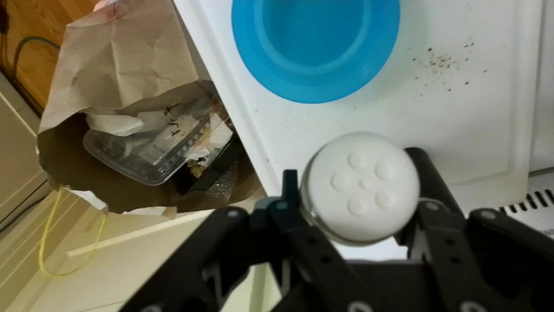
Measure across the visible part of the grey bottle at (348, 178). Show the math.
Actual size ≈ 4.0 cm
Edge pixels: (315, 154), (407, 223)
Size in pixels = √((407 − 315)² + (223 − 154)²) = 115 px
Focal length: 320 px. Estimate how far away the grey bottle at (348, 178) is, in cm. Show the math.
Depth = focal length × actual size / size in pixels = 320 × 4.0 / 115 = 11.1 cm
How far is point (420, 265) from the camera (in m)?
0.096
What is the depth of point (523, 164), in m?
0.343
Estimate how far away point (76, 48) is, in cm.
52.6
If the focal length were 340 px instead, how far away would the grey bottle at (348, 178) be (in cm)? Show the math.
Depth = focal length × actual size / size in pixels = 340 × 4.0 / 115 = 11.8 cm
